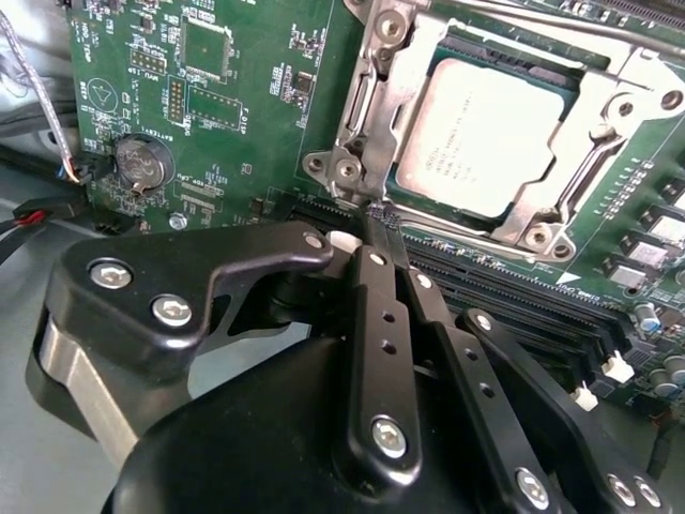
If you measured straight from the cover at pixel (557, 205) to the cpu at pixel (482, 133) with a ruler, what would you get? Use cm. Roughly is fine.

4

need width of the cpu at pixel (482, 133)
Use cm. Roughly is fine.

4

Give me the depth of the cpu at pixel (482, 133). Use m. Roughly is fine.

0.13

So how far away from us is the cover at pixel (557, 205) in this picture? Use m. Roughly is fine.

0.14

